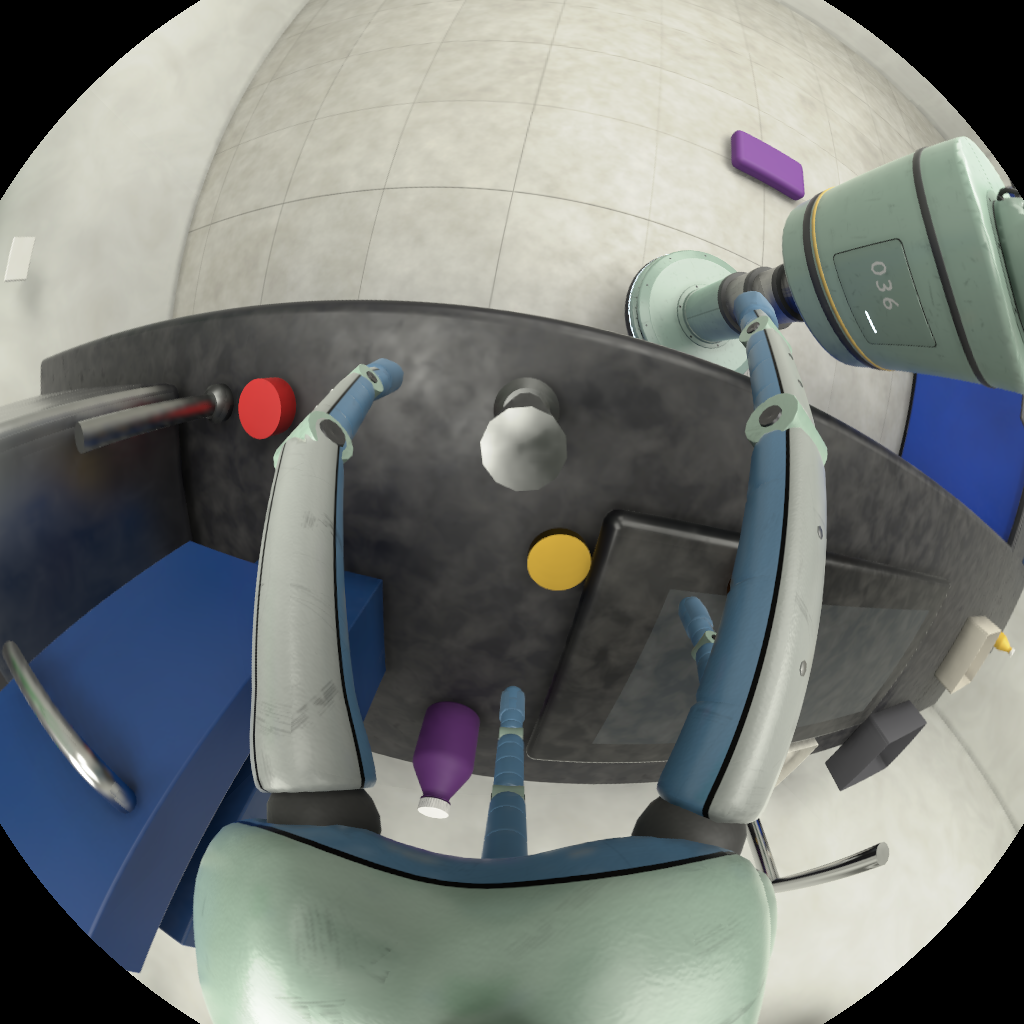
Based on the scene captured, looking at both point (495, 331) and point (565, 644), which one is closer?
point (495, 331)

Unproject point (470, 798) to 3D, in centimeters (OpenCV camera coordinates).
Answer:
(-13.8, 95.1, 93.1)

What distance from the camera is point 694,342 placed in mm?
863

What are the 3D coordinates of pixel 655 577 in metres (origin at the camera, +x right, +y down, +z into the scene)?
(0.158, 0.072, 0.373)

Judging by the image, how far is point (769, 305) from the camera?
8.9cm

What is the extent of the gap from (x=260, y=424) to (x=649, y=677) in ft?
1.90

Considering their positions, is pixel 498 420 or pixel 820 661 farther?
pixel 820 661

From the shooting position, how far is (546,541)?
381mm

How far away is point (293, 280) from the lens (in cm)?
105.5

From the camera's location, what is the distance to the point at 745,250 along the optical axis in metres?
0.94

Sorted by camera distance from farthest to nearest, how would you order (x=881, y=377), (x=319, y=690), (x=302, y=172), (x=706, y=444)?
(x=881, y=377), (x=302, y=172), (x=706, y=444), (x=319, y=690)

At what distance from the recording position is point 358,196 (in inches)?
36.67

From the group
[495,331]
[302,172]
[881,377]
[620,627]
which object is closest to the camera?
[495,331]

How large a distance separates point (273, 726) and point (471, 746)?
1.718 ft

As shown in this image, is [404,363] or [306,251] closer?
[404,363]

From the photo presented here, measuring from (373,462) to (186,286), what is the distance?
6.334 ft

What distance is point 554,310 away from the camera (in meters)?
1.10

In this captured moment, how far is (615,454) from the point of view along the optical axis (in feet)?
1.19

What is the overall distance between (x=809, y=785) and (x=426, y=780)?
70.13 inches

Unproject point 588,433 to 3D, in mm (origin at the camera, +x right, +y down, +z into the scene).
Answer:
(78, -80, 357)

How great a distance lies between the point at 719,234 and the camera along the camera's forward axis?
0.93 m

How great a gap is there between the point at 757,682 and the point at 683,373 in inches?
14.57

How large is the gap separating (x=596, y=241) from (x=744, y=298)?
1269mm
